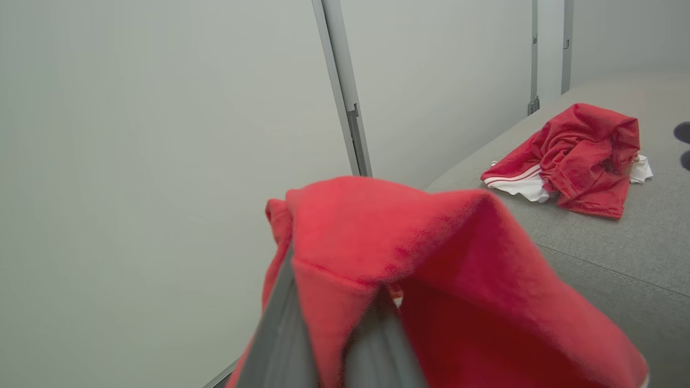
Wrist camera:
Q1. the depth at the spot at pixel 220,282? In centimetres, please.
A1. 60.8 centimetres

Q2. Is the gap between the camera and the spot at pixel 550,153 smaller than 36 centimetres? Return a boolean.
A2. false

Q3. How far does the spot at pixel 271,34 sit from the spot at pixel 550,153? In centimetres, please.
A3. 53.4 centimetres

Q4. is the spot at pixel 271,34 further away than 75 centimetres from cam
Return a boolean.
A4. false

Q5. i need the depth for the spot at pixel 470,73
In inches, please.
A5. 40.9 inches

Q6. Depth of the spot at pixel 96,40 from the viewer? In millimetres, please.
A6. 398 millimetres

